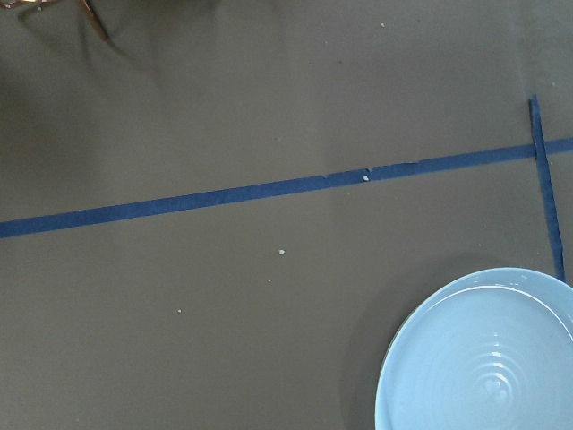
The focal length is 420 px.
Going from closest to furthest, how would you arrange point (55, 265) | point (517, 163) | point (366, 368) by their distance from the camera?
point (55, 265) → point (366, 368) → point (517, 163)

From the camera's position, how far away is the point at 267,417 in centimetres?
27.5

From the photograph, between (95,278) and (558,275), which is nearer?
(95,278)

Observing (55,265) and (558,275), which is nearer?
(55,265)

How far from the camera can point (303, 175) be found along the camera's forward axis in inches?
11.22

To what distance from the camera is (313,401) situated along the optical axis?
0.280 m

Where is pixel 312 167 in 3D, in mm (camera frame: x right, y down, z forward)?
(17, -35, 286)

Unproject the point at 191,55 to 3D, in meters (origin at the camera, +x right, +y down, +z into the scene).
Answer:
(-0.064, -0.108, 0.277)

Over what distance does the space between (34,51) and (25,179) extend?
0.082 m

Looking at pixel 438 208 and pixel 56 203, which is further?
pixel 438 208

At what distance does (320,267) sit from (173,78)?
160 mm

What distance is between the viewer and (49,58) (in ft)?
0.869

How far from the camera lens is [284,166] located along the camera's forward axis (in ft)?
0.929

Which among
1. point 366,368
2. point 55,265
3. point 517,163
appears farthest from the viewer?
point 517,163

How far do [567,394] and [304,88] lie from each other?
29.2cm

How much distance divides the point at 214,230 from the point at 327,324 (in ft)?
0.326

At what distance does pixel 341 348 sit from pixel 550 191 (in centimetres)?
19.5

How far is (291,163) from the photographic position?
0.932 feet

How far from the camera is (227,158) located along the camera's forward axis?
0.278 metres

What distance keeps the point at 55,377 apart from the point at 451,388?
26.2cm

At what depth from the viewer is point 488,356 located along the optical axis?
297mm

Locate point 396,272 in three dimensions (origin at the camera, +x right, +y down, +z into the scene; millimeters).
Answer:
(77, 39, 292)

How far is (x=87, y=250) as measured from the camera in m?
0.264
